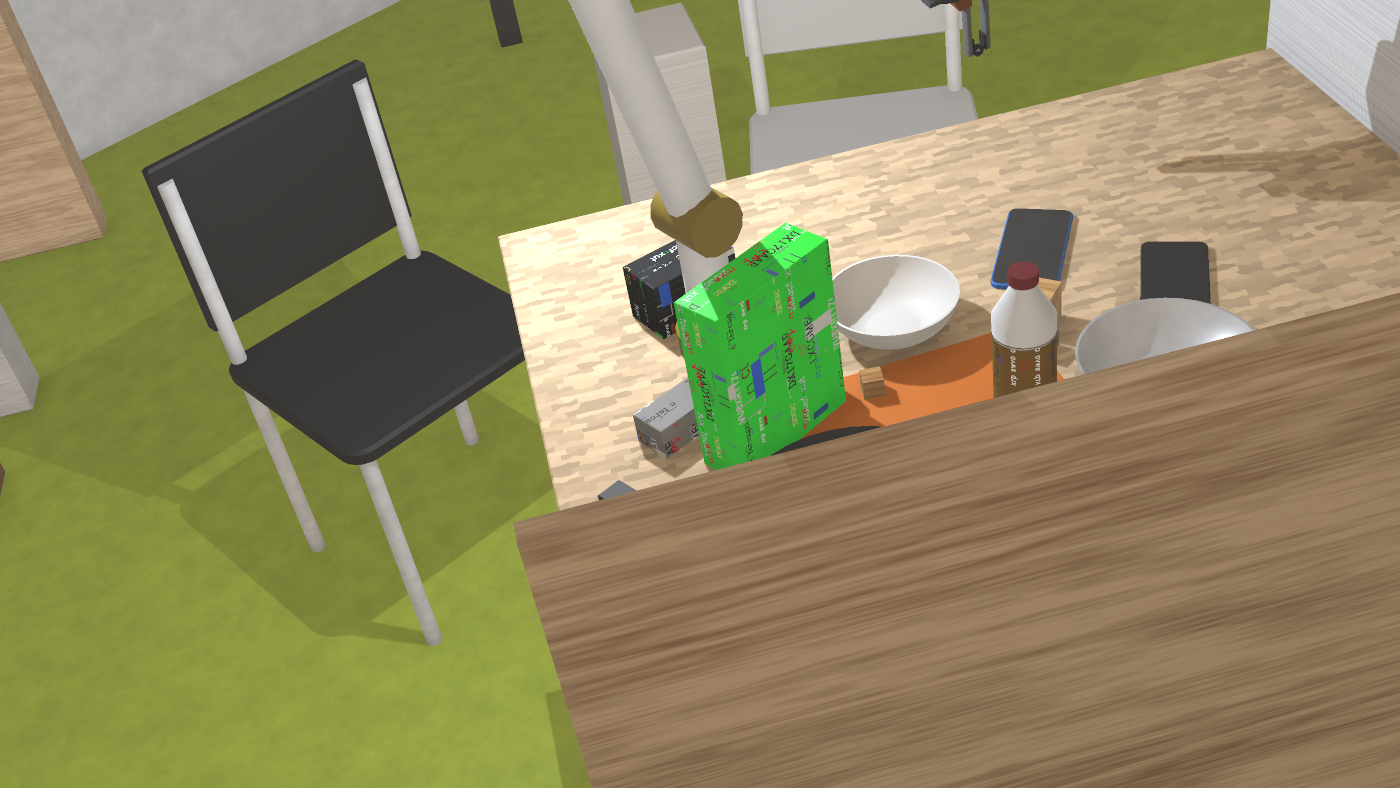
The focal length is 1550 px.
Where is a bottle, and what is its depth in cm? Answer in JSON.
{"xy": [1023, 334], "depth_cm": 151.5}
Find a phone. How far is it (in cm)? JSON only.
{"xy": [1033, 243], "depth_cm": 182.7}
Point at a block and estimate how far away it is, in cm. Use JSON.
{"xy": [872, 383], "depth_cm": 165.1}
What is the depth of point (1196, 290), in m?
1.71
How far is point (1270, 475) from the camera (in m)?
1.02
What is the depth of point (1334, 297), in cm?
168.3
